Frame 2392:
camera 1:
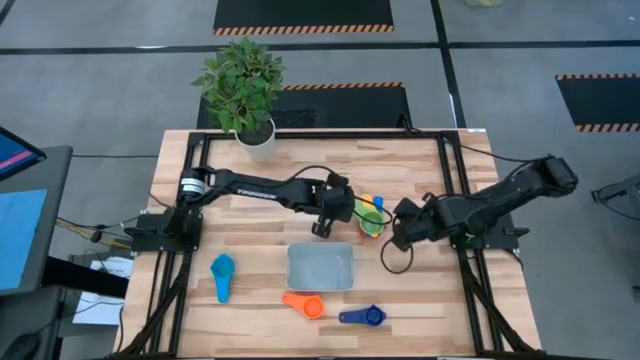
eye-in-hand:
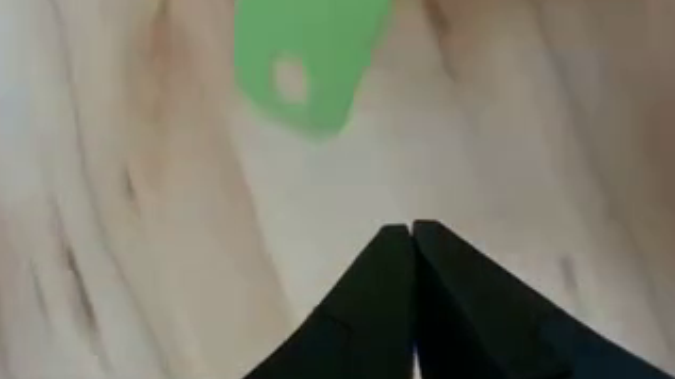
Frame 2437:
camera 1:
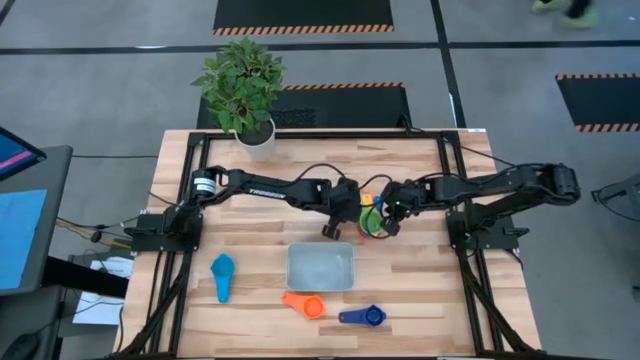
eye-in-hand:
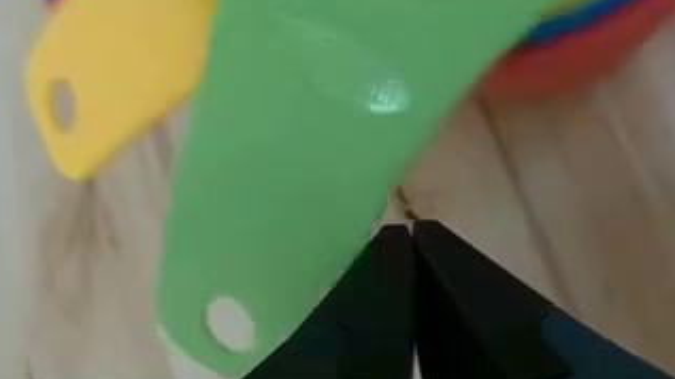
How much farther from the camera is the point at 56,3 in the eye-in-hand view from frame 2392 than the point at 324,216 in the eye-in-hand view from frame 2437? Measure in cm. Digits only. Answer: 13.6
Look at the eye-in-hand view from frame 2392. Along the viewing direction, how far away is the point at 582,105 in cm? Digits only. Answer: 16.6
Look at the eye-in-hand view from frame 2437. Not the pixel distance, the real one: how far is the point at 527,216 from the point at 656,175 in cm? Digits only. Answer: 2.7
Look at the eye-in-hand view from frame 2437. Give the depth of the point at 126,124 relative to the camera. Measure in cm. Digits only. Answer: 12.0
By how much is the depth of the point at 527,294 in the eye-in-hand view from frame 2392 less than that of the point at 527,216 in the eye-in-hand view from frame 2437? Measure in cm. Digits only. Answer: 7.0
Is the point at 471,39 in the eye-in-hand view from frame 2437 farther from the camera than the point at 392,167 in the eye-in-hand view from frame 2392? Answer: No
